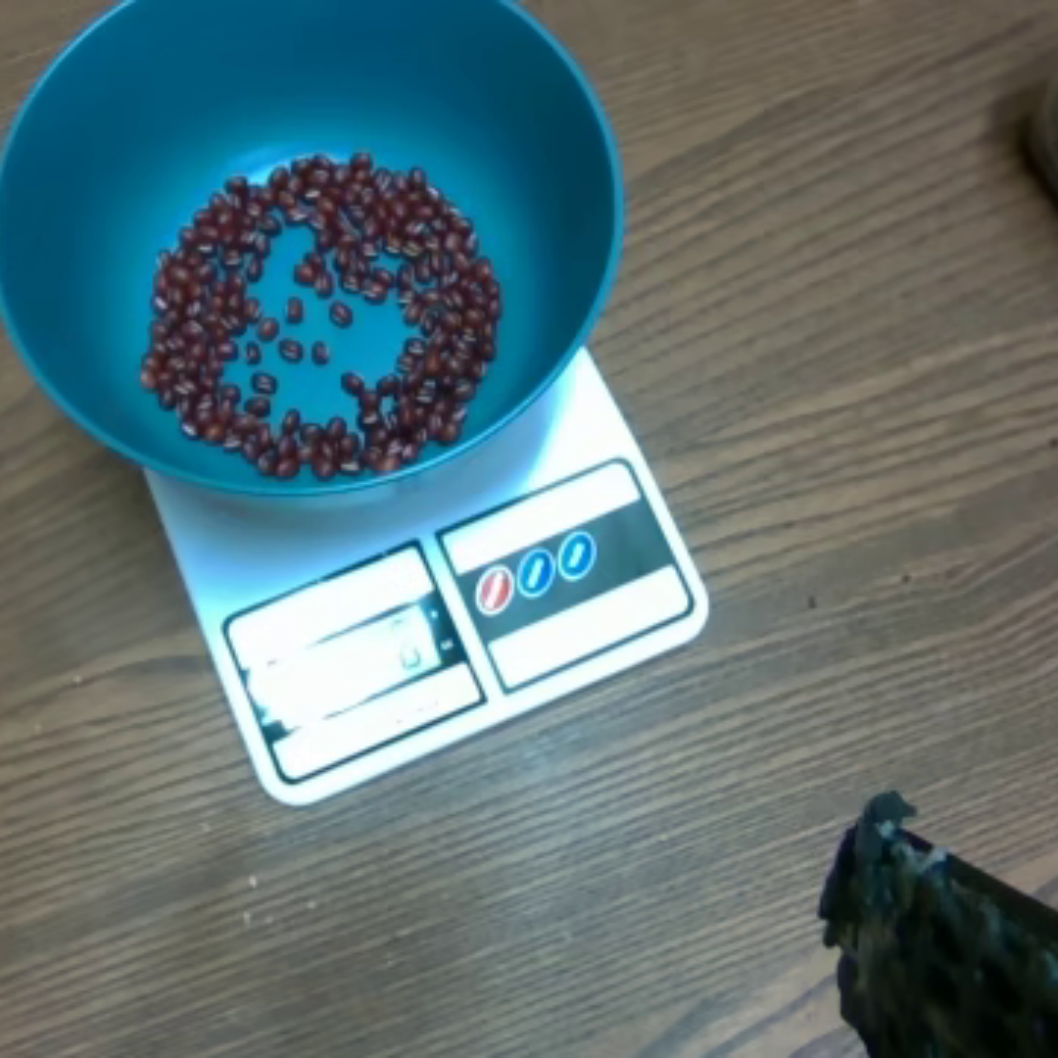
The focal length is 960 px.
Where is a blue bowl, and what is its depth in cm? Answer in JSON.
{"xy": [201, 89], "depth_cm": 29.7}
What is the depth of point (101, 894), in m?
0.298
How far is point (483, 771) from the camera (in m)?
0.305
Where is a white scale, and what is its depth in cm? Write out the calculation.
Location: (418, 606)
Edges: (211, 646), (655, 482)
Span in the image = √((655 - 211)² + (646 - 482)²) = 473 px
Actual span ≈ 15.1 cm
Depth = focal length × actual span / span in the image = 960 × 15.1 / 473 = 30.6 cm
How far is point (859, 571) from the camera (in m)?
0.320
